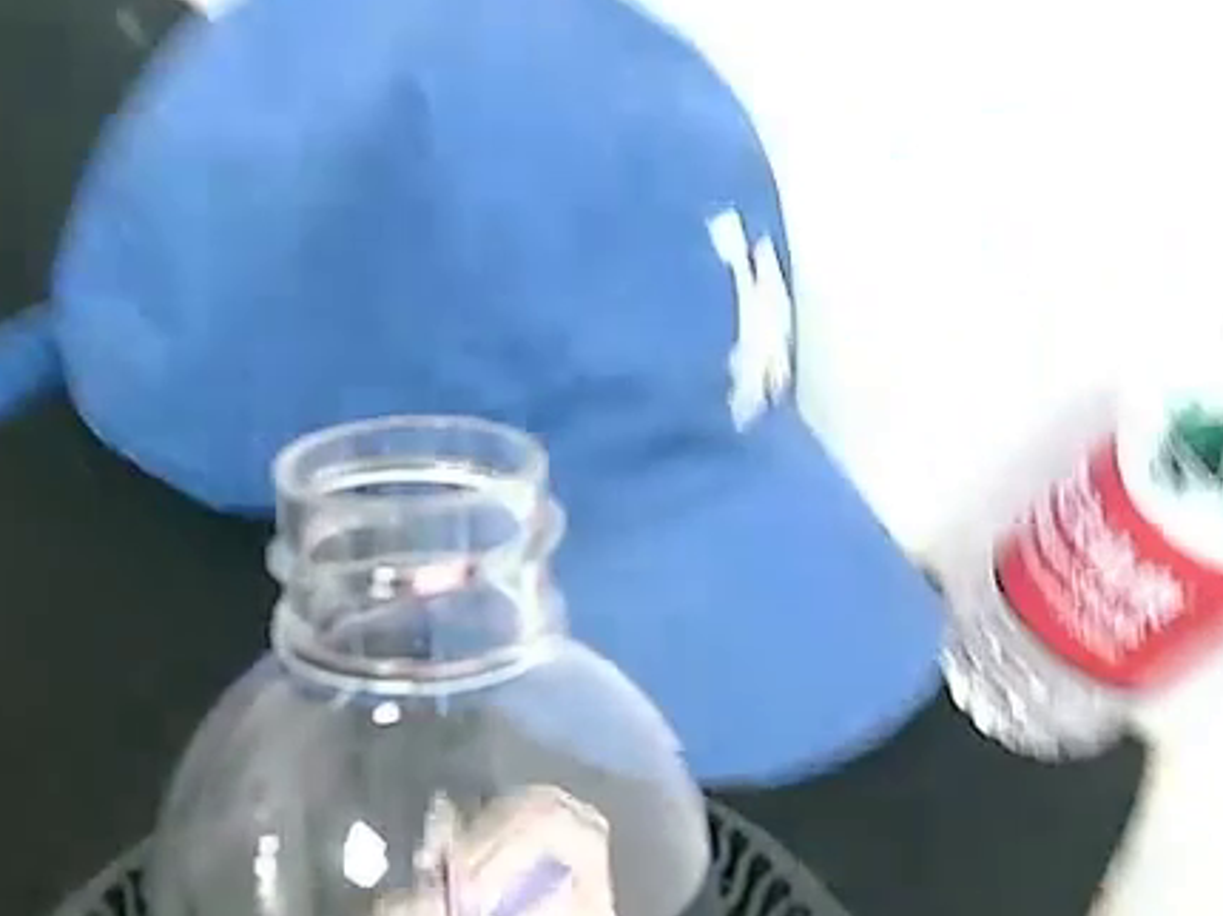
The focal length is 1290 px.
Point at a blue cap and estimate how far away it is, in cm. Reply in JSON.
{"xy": [433, 180], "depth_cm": 25.2}
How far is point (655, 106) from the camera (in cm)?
26.4
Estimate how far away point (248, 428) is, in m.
0.28
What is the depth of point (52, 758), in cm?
25.9
